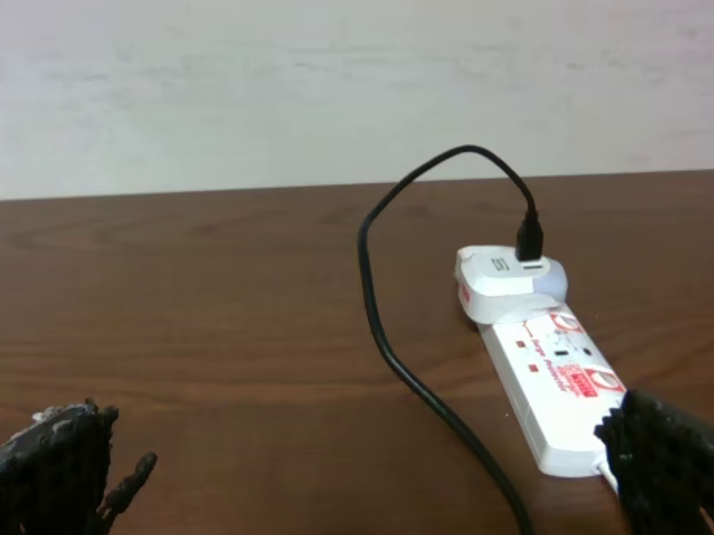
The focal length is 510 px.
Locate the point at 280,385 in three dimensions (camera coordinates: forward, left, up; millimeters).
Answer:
(336, 51, -79)

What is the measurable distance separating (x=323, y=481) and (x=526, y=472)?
112 millimetres

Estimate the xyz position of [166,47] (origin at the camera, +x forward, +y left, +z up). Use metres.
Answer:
(0.522, 0.200, 0.232)

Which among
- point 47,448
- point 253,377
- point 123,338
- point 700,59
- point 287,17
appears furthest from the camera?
point 700,59

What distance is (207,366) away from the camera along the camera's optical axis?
353 millimetres

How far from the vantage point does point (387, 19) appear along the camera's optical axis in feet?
1.724

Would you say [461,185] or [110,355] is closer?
[110,355]

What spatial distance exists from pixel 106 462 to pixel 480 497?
0.728 ft

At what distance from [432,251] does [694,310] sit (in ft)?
0.710

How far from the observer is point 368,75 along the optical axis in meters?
0.554

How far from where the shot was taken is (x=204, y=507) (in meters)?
0.262

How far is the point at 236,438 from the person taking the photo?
300 mm

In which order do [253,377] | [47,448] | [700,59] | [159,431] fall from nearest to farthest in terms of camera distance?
[47,448] → [159,431] → [253,377] → [700,59]

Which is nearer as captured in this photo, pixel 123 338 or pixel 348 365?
pixel 348 365

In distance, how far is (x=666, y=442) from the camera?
0.081 metres

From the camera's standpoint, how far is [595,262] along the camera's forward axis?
18.06 inches

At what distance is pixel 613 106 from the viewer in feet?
1.939

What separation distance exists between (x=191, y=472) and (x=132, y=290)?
20.7cm

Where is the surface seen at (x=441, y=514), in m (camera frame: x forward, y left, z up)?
(0.257, -0.043, -0.126)

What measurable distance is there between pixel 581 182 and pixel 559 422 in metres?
0.419

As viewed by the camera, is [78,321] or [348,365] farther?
[78,321]

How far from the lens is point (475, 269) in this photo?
351 mm

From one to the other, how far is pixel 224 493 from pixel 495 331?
0.198 m
